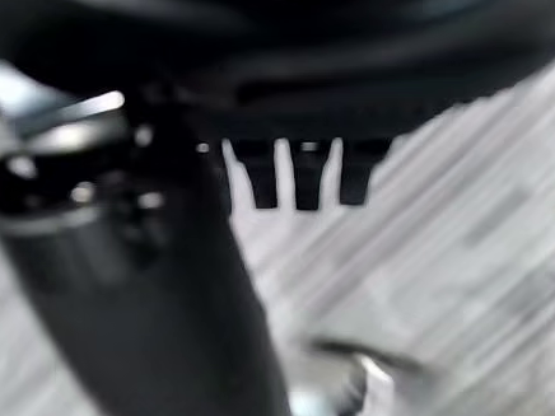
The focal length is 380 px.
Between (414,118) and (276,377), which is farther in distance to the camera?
(276,377)

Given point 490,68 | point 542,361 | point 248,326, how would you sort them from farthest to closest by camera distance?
point 542,361 > point 248,326 > point 490,68

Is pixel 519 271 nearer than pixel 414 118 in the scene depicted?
No

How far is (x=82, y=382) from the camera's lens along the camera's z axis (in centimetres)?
8.4

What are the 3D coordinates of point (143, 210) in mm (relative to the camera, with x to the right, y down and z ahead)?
(-23, 1, 67)

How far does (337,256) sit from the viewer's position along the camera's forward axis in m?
0.699

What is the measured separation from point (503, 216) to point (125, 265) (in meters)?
0.724

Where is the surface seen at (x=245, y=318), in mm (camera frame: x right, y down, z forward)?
(-7, 25, 86)

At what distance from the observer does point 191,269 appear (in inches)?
2.91

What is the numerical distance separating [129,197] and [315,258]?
656 millimetres

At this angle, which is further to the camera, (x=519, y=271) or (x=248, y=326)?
(x=519, y=271)

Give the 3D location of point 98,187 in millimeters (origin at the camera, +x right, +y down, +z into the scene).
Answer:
(-29, -3, 66)

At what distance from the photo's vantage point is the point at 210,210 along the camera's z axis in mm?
76

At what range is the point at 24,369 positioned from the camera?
847mm

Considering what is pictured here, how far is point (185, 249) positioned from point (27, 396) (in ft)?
3.281

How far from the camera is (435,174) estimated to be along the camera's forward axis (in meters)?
0.689

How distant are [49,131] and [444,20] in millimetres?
64

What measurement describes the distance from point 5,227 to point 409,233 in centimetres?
68.1

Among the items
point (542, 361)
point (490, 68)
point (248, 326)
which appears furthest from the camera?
point (542, 361)

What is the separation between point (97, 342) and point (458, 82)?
0.081 m

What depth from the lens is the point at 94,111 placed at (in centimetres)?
6.5

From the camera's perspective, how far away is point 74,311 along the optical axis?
2.79 inches

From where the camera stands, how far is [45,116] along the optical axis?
6.5 cm
